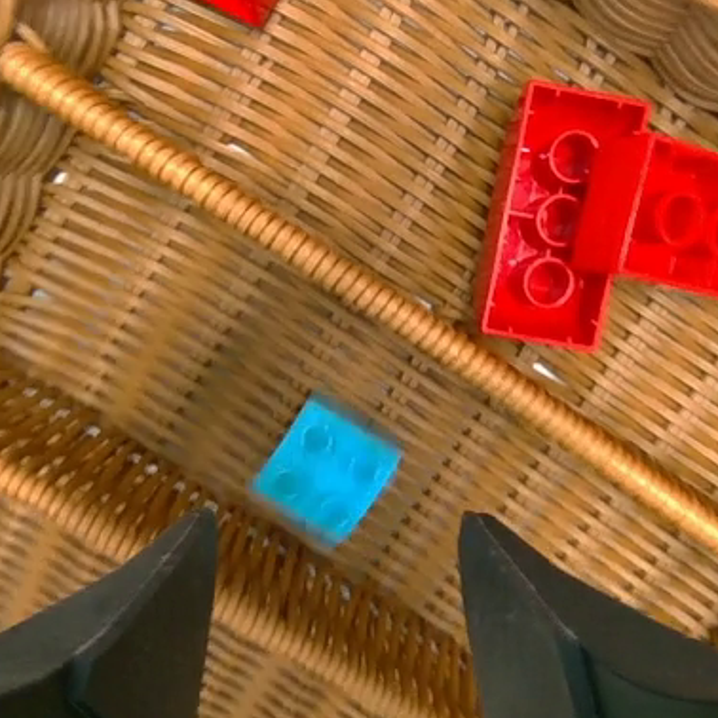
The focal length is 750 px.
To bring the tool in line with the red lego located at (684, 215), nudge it right.
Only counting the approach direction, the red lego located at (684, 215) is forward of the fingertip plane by 71 mm.
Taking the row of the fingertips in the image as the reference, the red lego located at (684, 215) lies above it.
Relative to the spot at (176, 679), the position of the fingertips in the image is higher.
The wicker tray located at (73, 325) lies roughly 127 mm from the fingertips.
